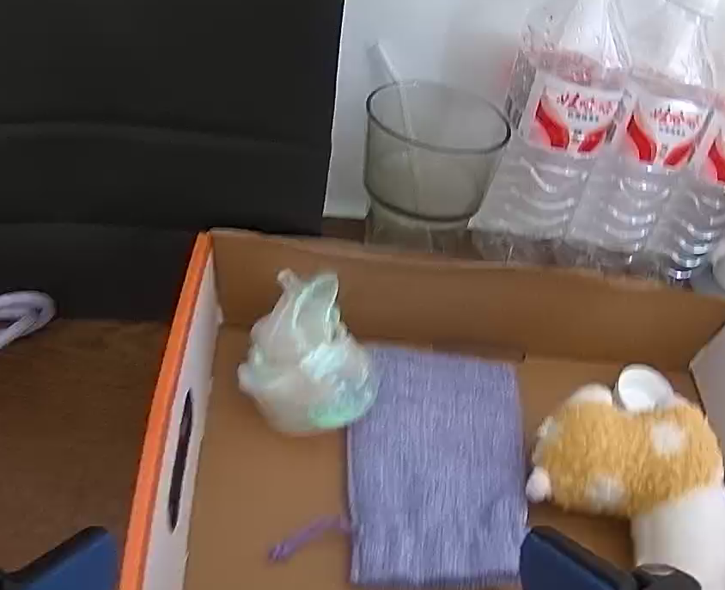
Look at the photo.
For the cardboard box located at column 494, row 297 and the spot at column 234, row 41, which is farther from the camera? Use a full sentence.

Between the spot at column 234, row 41 and the cardboard box located at column 494, row 297, the one that lies farther from the camera is the cardboard box located at column 494, row 297.

Where in the image can you see the small white lid?

column 647, row 387

Locate a purple knit pouch and estimate the distance from the camera (cm).

column 440, row 469, 30 centimetres

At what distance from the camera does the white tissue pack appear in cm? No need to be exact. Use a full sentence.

I'd need a view that shows the white tissue pack, and this one doesn't.

